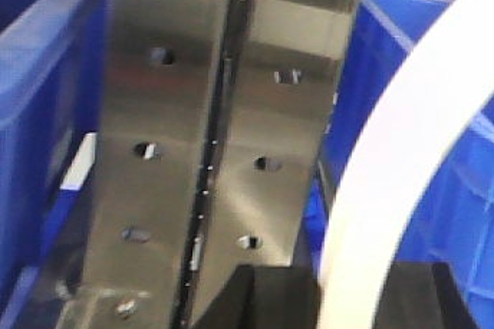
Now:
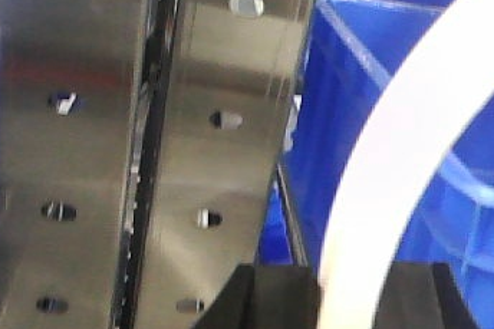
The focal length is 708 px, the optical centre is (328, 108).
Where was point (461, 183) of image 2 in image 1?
[487, 133]
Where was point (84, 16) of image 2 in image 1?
out of view
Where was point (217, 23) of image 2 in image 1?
out of view
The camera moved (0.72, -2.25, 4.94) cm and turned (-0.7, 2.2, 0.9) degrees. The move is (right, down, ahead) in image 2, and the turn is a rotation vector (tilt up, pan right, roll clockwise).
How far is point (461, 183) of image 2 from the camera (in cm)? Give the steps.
In image 1: (487, 133)
Lens distortion: small
With the camera's turn undone = (487, 133) rotated by (0.7, -2.2, -0.9) degrees = (459, 122)
Disparity in y = 122 − 183 = -61 px
Pixels from centre = 122 − 108 = 14 px
Depth = (focal length × move down − pixels from centre × move ahead) ÷ disparity = (708 × (-2.25) − 14 × 4.94) ÷ (-61) = (-1593 − 69.16) ÷ (-61) = -1662.16 ÷ (-61) = 27.2 cm
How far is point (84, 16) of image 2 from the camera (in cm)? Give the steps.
In image 1: out of view, so can't triangulate
Estimated depth ≈ 24.3 cm
